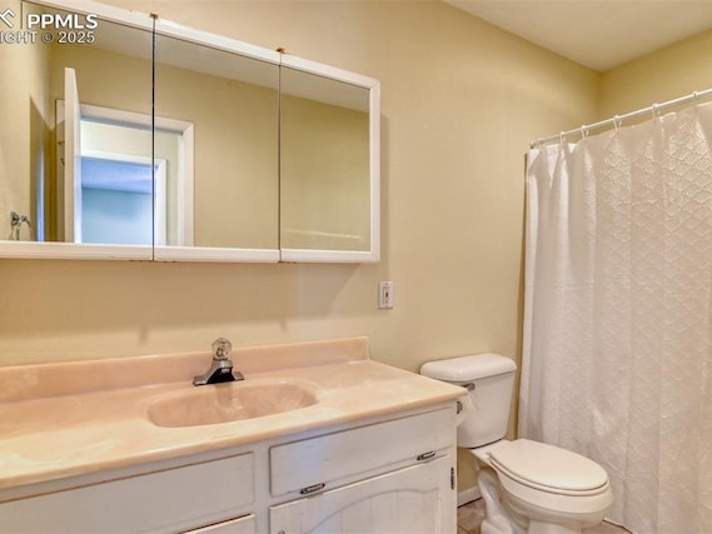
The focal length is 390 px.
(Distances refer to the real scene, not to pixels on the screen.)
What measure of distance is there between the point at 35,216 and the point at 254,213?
62cm

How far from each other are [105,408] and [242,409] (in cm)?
38

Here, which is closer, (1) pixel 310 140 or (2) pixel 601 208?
(1) pixel 310 140

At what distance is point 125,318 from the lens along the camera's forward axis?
1.20 meters

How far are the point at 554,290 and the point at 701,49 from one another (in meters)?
1.55

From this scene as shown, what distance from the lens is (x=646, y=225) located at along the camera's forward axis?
5.69 feet

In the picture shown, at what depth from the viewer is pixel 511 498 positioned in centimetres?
150

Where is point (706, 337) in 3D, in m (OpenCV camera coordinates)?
(1.34, 0.27, 1.56)

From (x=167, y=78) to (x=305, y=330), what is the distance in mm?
977

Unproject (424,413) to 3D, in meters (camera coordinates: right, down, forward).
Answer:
(0.20, 0.42, 1.13)

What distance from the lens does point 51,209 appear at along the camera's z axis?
1.06 m

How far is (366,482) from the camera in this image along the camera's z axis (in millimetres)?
1026

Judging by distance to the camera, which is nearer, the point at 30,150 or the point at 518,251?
the point at 30,150

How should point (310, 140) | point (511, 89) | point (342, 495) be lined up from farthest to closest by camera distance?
1. point (511, 89)
2. point (310, 140)
3. point (342, 495)

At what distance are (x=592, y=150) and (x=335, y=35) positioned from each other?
131cm

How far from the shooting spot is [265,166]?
141 cm

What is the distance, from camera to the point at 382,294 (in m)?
1.69

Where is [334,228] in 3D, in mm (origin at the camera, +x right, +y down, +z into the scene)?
(-86, -152, 1542)

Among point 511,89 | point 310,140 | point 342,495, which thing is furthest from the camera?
point 511,89

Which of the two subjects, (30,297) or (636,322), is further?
(636,322)

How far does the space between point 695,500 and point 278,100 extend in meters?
2.22

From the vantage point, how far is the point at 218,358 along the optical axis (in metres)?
1.24

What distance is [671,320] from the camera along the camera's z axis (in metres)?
1.64
